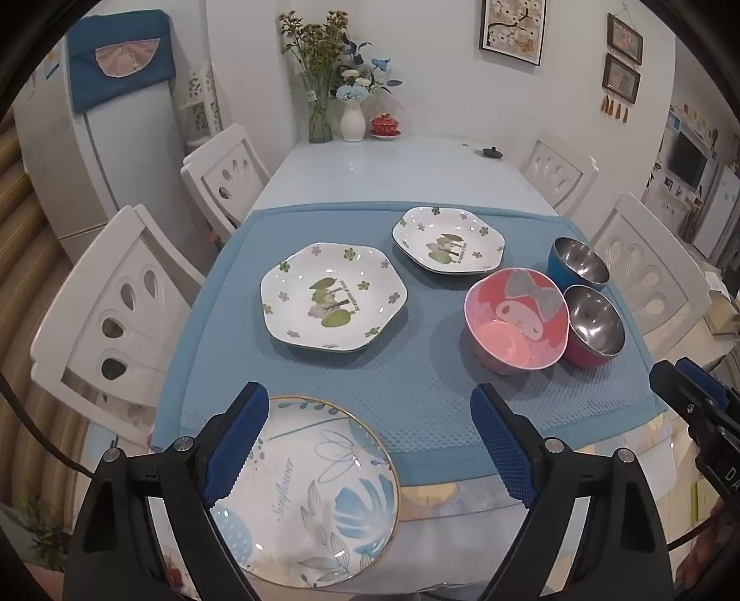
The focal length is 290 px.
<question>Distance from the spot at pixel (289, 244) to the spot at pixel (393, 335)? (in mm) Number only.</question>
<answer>249</answer>
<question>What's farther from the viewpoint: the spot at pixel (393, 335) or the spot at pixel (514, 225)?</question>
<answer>spot at pixel (514, 225)</answer>
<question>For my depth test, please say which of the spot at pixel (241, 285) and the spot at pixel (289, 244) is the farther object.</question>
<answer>spot at pixel (289, 244)</answer>
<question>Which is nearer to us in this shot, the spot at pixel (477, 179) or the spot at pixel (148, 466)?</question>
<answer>spot at pixel (148, 466)</answer>
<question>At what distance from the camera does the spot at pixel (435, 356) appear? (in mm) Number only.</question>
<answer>329</answer>
